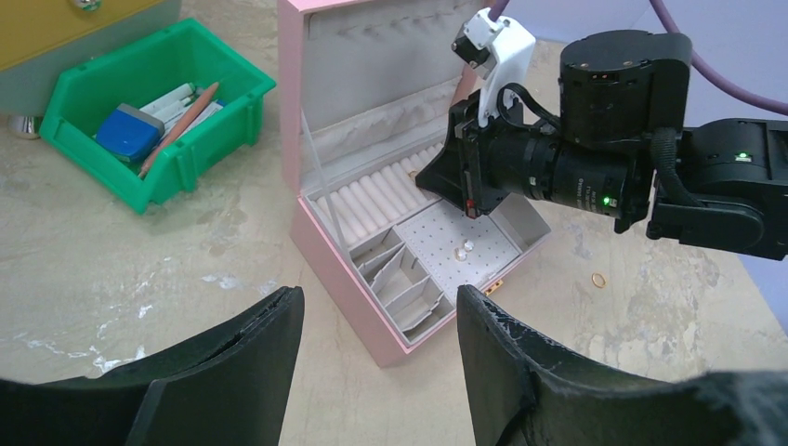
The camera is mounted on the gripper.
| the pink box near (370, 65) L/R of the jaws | Left. |
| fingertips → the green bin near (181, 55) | 41.8 centimetres. |
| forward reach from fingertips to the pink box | 24.3 centimetres. |
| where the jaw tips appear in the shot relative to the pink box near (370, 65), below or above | Below. |
